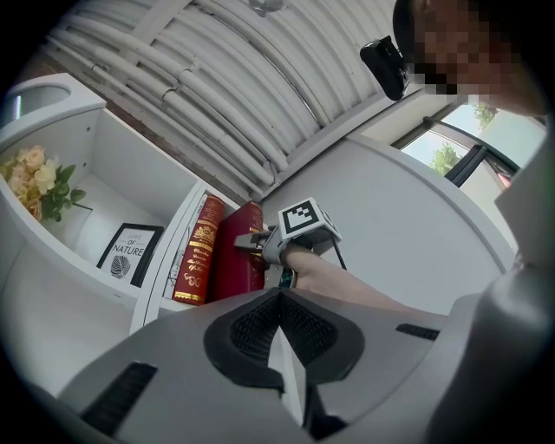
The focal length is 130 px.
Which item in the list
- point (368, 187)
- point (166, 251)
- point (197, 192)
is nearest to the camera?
point (166, 251)

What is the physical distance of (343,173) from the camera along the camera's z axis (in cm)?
86.9

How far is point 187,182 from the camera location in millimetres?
324

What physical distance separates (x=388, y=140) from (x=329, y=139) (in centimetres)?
61.4

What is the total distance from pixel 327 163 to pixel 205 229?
1113 millimetres

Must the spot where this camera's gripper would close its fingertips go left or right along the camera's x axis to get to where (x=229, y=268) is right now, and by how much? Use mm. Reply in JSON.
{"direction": "left", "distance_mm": 104}

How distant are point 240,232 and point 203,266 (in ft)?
0.386

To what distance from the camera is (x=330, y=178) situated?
93.2 cm

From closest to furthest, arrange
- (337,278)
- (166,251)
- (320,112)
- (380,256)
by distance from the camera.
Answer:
(337,278) < (166,251) < (380,256) < (320,112)

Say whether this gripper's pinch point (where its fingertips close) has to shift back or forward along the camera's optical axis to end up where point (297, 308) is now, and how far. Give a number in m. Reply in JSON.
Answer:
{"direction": "back", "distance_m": 0.028}

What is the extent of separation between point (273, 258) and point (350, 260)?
0.548 metres

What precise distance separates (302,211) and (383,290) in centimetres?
54.7

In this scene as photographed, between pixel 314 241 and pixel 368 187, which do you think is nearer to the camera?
pixel 314 241

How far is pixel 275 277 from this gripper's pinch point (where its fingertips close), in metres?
0.085

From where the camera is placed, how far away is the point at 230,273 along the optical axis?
9.35 inches

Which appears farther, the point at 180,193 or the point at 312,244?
the point at 180,193

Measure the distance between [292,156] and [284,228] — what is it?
1.184 meters

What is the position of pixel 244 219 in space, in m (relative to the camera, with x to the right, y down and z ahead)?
(-0.081, -0.005, 0.322)

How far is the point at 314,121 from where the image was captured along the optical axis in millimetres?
1080

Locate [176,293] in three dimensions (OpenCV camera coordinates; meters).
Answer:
(-0.147, 0.105, 0.149)

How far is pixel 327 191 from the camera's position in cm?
89.1

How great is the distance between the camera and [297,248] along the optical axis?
19.5 centimetres

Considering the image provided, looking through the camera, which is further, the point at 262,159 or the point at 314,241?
the point at 262,159

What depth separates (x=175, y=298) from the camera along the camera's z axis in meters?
0.145

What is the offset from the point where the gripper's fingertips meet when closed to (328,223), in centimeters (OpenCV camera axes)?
(6.6, -5.2, 7.3)

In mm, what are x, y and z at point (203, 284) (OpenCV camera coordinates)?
(-123, 103, 189)

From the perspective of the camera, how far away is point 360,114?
864mm
